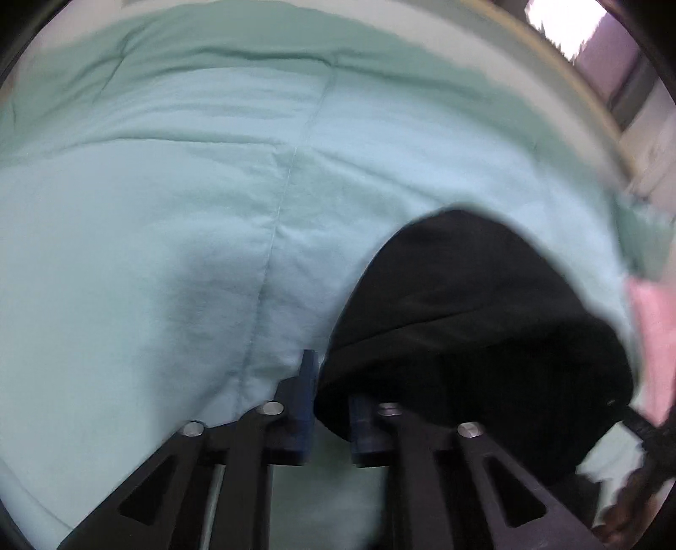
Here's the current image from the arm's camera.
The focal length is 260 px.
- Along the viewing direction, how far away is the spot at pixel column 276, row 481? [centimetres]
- ~10.3 cm
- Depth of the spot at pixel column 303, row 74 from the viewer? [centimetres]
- ~23.0 cm
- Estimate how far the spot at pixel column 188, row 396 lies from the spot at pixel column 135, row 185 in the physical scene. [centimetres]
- ~15.5 cm
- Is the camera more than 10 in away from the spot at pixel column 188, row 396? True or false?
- false
